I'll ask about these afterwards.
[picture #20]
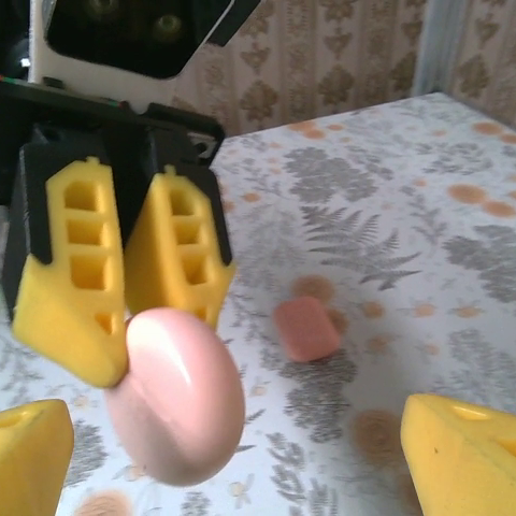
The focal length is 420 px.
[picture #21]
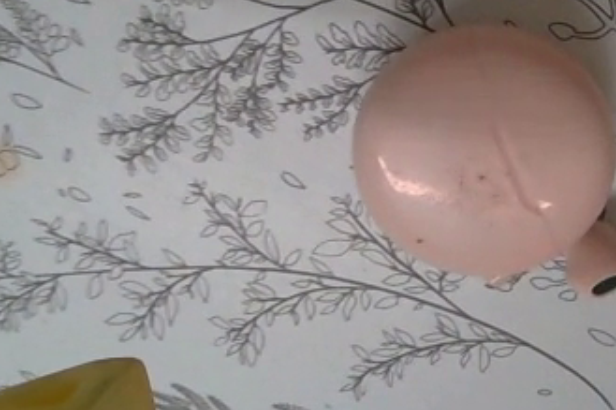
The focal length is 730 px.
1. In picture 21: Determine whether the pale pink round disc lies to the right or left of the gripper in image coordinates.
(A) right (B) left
(A) right
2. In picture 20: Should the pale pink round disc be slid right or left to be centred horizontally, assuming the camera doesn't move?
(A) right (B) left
(A) right
